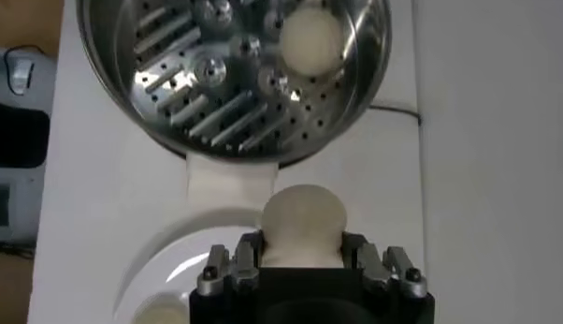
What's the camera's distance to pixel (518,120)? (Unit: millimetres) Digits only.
375
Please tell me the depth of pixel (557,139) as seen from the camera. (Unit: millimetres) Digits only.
328
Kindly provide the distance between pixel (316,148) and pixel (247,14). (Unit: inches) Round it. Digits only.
8
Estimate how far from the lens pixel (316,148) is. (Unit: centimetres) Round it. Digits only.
30
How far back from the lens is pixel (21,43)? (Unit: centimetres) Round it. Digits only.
122
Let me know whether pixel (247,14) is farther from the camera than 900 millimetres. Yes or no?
no
